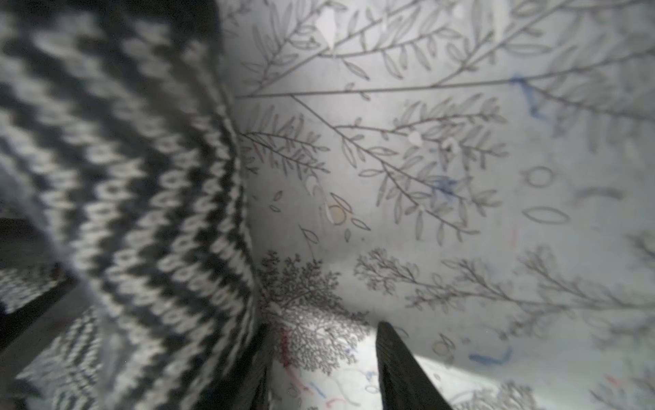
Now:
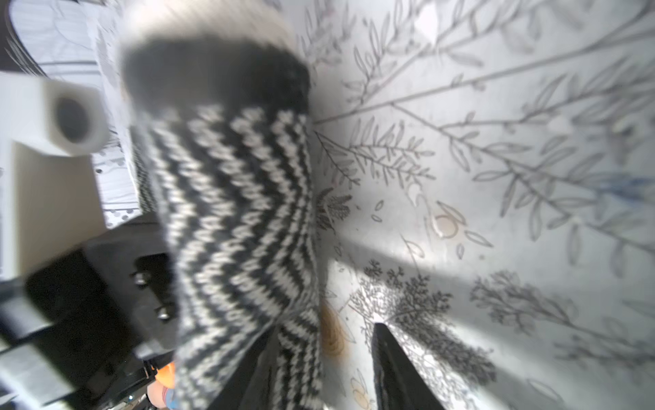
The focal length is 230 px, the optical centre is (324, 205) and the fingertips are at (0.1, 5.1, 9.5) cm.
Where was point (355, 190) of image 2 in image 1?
[252, 179]
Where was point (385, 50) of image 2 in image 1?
[286, 39]
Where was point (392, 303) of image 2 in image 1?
[289, 289]
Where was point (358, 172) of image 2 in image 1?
[255, 160]
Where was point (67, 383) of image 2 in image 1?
out of view
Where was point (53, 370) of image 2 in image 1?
out of view
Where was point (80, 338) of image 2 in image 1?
out of view
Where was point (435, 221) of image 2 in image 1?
[328, 210]
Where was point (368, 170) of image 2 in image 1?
[267, 159]
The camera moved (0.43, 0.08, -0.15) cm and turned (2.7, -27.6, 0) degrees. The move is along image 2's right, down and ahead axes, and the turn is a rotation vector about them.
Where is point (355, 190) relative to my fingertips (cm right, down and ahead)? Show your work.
Match in image 1: (252, 179)
Lens distortion: small
Corrected for the turn = (252, 179) rotated by (-2.7, 27.6, 0) degrees = (366, 191)
Shift in x = 366 − 355 = 11 px
Pixels from centre = 366 − 324 = 42 px
Depth = (focal length × move right − pixels from centre × move ahead) ÷ shift = (230 × 0.43 − 42 × (-0.15)) ÷ 11 = (98.9 − (-6.3)) ÷ 11 = 105.2 ÷ 11 = 9.6 cm
Right of the camera = (x − centre x) × depth ÷ focal length = (355 − 324) × 9.6 ÷ 230 = 1.3 cm
Down from the camera = (y − centre y) × depth ÷ focal length = (190 − 205) × 9.6 ÷ 230 = -0.6 cm
Offset = (right, down, depth) − fingertips = (1.3, -0.6, 9.6) − (0.1, 5.1, 9.5) = (1.2, -5.7, 0.1) cm
Between the fingers? no
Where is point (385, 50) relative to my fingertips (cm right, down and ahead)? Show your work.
Match in image 1: (286, 39)
Lens distortion: small
Corrected for the turn = (286, 39) rotated by (-2.7, 27.6, 0) degrees = (399, 49)
Shift in x = 399 − 385 = 14 px
Pixels from centre = 399 − 324 = 75 px
Depth = (focal length × move right − pixels from centre × move ahead) ÷ shift = (230 × 0.43 − 75 × (-0.15)) ÷ 14 = (98.9 − (-11.25)) ÷ 14 = 110.15 ÷ 14 = 7.9 cm
Right of the camera ≈ 2.1 cm
Down from the camera ≈ -4.9 cm
Offset = (right, down, depth) − fingertips = (2.1, -4.9, 7.9) − (0.1, 5.1, 9.5) = (2.0, -10.0, -1.6) cm
Between the fingers? no
